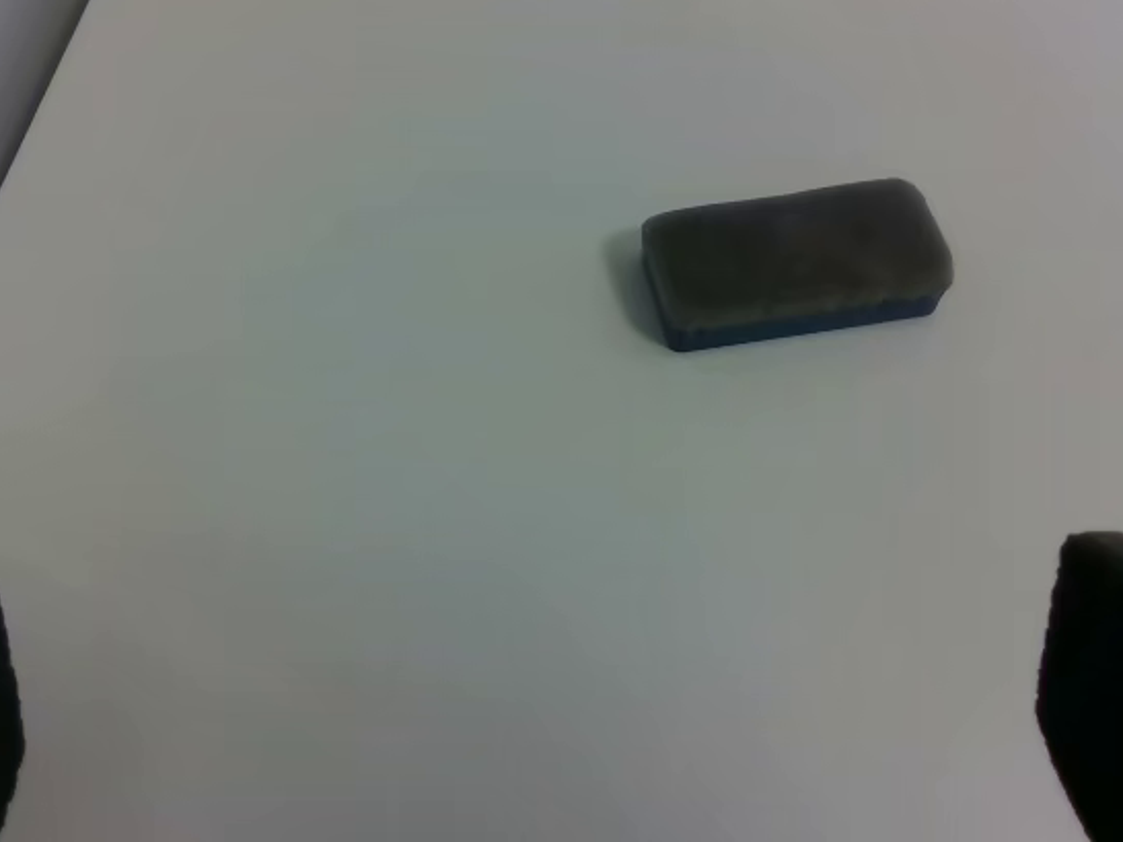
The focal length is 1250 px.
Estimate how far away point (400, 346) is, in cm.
48.4
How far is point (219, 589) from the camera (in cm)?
42.7
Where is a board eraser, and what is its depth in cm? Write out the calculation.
Pixel: (854, 254)
Edge pixels: (651, 285), (944, 241)
Size in pixels = sqrt((944 - 651)^2 + (285 - 241)^2) = 296 px
Real size: about 11.6 cm
Depth = focal length * real size / size in pixels = 1250 * 11.6 / 296 = 49.0 cm
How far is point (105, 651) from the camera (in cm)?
41.4
